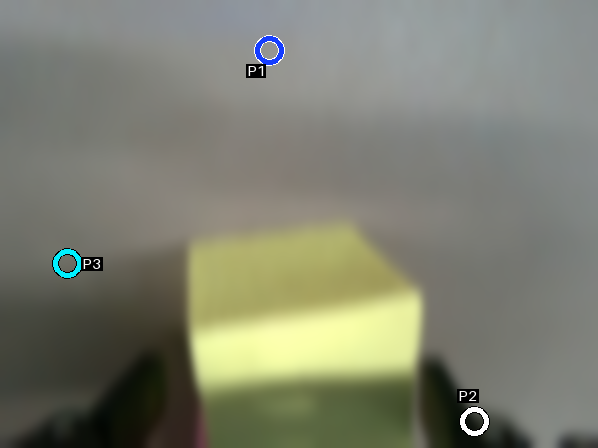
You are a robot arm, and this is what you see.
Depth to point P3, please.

Roughly 145 millimeters from the viewpoint.

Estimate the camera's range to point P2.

Estimated at 112 millimeters.

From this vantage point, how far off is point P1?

Looks like 137 millimeters.

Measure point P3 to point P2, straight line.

About 133 millimeters.

